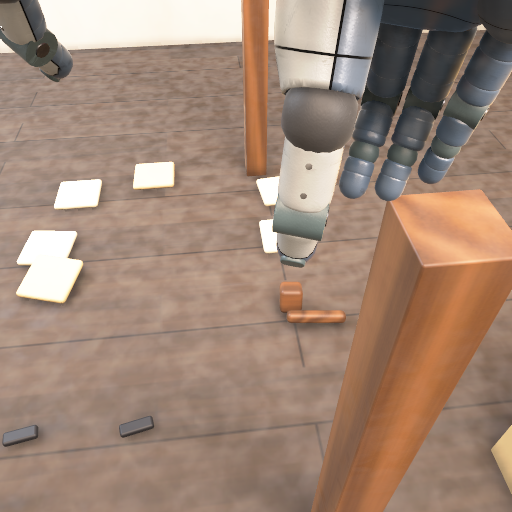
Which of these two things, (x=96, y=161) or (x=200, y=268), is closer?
(x=200, y=268)

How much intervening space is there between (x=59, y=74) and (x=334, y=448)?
435 mm

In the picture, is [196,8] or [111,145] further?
[196,8]

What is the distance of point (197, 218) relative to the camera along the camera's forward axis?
4.259 ft

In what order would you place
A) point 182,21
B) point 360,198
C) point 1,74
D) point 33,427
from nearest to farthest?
point 33,427 < point 360,198 < point 1,74 < point 182,21

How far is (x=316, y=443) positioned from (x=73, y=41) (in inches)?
79.04

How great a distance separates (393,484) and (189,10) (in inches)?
82.24

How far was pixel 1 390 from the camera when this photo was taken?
3.062ft

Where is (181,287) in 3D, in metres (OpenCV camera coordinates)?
(-0.177, 0.075, 1.121)

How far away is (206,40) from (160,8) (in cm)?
23.5

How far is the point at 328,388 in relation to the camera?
0.93m

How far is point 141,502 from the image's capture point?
31.01 inches

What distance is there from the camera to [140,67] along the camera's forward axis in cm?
198.4

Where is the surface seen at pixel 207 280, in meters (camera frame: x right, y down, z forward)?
(-0.117, 0.059, 1.137)

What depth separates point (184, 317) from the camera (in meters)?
1.06

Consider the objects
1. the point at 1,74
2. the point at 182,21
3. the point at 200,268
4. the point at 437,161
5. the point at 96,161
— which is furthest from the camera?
the point at 182,21

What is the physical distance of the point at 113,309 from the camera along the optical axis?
3.529ft

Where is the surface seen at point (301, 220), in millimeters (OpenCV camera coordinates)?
(15, -11, 153)

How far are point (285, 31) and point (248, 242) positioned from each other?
1.10 meters

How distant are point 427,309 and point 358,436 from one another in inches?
6.92

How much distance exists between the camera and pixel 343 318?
1026mm

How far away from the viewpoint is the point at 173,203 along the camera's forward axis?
52.93 inches

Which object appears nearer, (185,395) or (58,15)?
(185,395)
